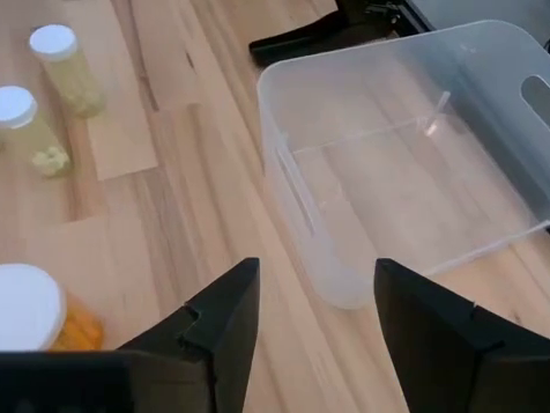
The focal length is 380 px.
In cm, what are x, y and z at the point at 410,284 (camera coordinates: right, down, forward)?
(3.1, 1.8, 8.5)

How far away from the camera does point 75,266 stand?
23.3cm

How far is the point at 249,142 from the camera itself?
0.29m

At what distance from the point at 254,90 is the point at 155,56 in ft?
0.30

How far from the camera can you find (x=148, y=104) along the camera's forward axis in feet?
0.98

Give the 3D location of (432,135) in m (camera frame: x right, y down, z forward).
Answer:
(0.130, -0.058, 0.302)

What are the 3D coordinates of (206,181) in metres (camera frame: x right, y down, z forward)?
(-0.049, -0.018, 0.268)

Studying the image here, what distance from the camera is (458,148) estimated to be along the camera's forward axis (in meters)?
0.30

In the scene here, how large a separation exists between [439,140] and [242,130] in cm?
16.0

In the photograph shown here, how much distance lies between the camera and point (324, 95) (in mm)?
252

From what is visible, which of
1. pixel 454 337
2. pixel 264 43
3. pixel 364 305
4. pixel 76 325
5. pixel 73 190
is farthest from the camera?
pixel 264 43

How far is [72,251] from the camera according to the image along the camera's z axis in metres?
0.24

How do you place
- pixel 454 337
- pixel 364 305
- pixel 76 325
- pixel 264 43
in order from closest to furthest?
pixel 454 337 → pixel 76 325 → pixel 364 305 → pixel 264 43

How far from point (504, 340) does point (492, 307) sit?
21.0 centimetres

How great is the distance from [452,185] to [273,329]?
17.3cm

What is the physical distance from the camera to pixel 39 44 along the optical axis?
0.778 ft

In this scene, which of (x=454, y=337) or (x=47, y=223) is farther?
(x=47, y=223)

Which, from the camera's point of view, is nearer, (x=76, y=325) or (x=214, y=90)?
(x=76, y=325)

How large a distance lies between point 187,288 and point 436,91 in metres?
0.24

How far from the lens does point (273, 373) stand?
0.691 ft

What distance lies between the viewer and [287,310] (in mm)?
228

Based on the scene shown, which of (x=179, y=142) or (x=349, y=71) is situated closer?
(x=349, y=71)

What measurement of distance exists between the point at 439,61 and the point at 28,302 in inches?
11.17
